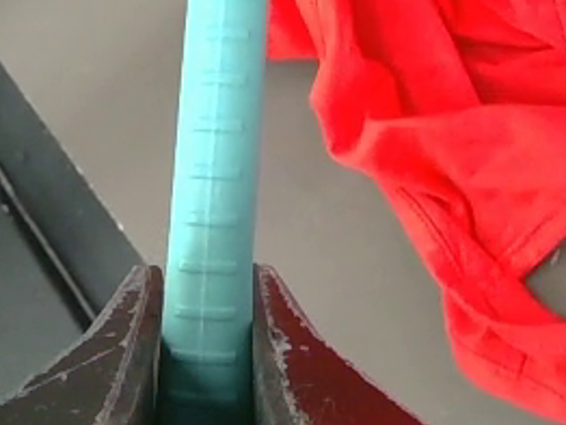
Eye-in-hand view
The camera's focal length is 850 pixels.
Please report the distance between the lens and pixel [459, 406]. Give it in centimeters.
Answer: About 30.5 cm from the camera.
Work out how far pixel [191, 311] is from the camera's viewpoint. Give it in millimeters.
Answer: I'd say 111 mm.
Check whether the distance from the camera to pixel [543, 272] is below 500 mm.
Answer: Yes
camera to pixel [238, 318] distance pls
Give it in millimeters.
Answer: Estimated at 112 mm.
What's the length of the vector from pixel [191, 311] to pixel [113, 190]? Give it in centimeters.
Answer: They're about 28.0 cm apart.
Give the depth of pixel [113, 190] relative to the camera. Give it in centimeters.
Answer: 38.2 cm, roughly.
